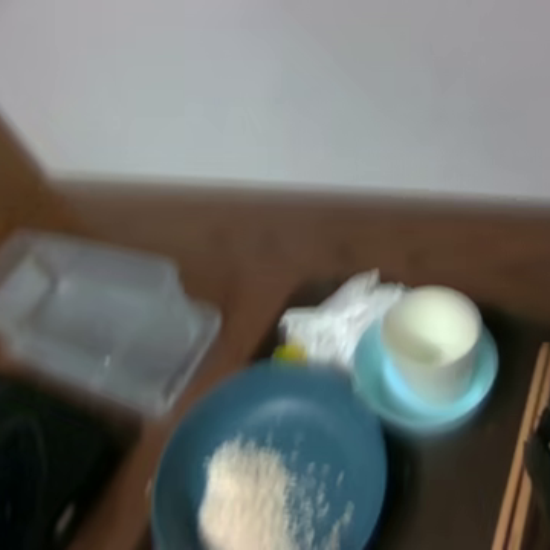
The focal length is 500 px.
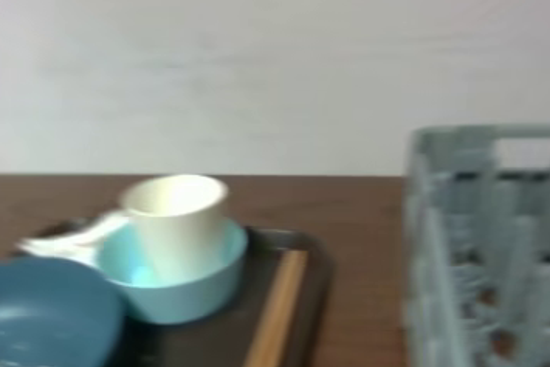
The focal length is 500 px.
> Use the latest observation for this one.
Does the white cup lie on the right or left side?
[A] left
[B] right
A
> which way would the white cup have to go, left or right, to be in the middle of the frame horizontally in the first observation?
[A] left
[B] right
A
